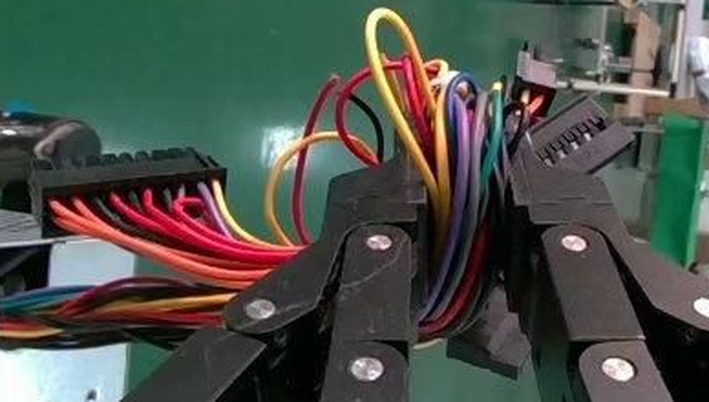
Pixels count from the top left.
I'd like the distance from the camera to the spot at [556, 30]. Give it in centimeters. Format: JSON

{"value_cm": 403.5}

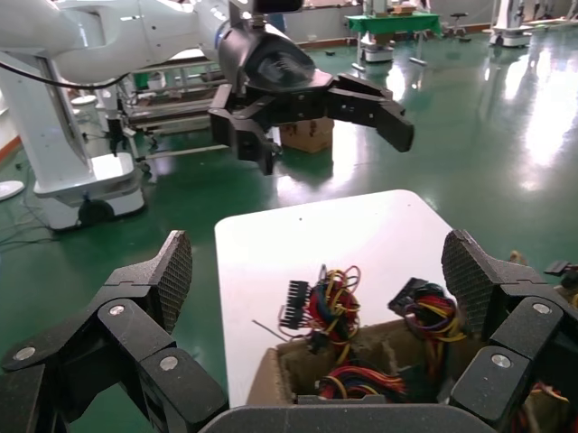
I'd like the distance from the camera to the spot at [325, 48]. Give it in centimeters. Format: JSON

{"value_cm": 613.1}

